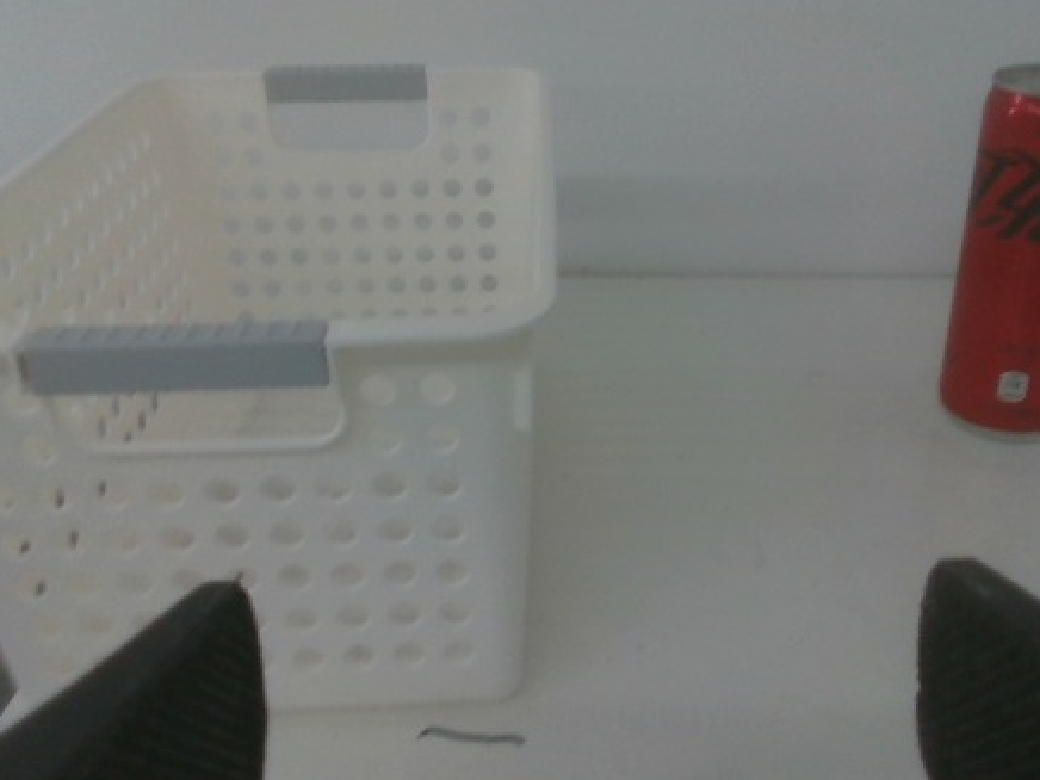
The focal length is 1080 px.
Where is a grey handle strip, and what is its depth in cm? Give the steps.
Pixel: (251, 356)
Opposite edges: (20, 362), (325, 352)
Apparent size = sqrt((325 - 20)^2 + (362 - 352)^2) = 305 px
Real size: about 7.2 cm
Depth = focal length * real size / apparent size = 1080 * 7.2 / 305 = 25.5 cm
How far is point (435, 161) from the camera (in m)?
0.51
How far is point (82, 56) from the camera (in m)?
0.59
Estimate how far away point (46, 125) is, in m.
0.61
